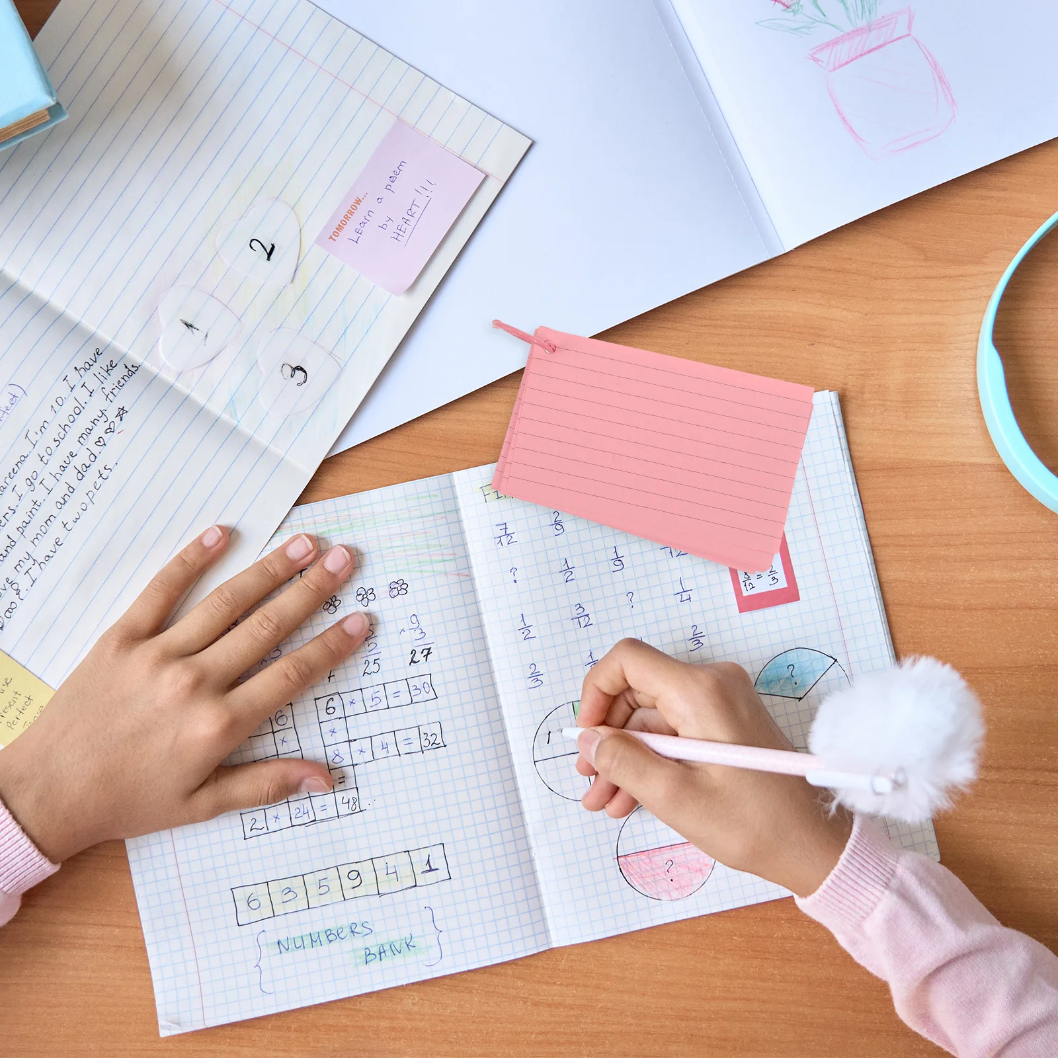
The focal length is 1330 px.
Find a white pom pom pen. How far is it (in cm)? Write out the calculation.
Location: (759, 760)
Opposite edges: (565, 728), (898, 785)
Apparent span = √((898 - 565)² + (785 - 728)²) = 338 px
Physical span ≈ 13.5 cm
Distance from the camera = focal length × physical span / apparent span = 1330 × 13.5 / 338 = 53.1 cm
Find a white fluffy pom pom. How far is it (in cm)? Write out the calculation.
Location: (902, 738)
Opposite edges: (813, 752), (982, 723)
Apparent span = √((982 - 813)² + (752 - 723)²) = 171 px
Physical span ≈ 6.6 cm
Distance from the camera = focal length × physical span / apparent span = 1330 × 6.6 / 171 = 51.3 cm
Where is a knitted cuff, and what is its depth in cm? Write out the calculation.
Location: (854, 879)
Opposite edges: (824, 924), (883, 835)
Apparent span = √((883 - 824)² + (924 - 835)²) = 107 px
Physical span ≈ 4.8 cm
Distance from the camera = focal length × physical span / apparent span = 1330 × 4.8 / 107 = 59.7 cm
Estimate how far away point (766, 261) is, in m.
0.66
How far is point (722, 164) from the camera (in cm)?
65.0
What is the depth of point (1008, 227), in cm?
65.4
